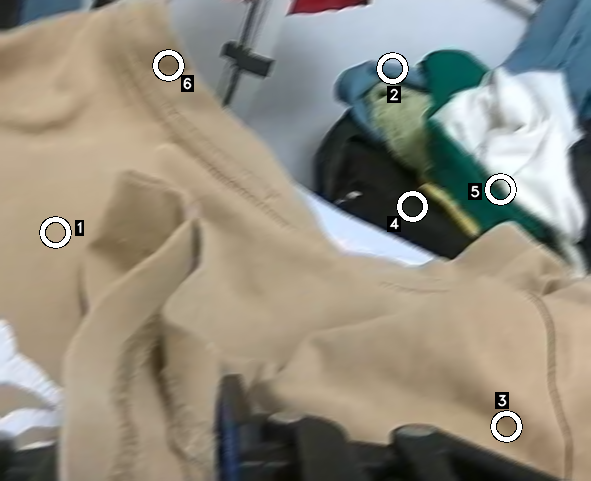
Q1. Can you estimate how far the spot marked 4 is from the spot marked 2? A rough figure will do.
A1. Just about 40 cm.

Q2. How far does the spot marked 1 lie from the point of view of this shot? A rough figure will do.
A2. The depth is 17 cm.

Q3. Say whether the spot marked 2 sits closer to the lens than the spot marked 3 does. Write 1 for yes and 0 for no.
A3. 0

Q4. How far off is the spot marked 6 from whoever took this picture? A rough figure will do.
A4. Approximately 23 cm.

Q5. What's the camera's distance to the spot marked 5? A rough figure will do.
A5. It's 86 cm away.

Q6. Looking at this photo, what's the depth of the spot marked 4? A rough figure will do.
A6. Approximately 88 cm.

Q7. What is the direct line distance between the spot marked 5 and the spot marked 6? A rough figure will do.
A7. 72 cm

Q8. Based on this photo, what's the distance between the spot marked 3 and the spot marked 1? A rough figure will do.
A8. I'd say 14 cm.

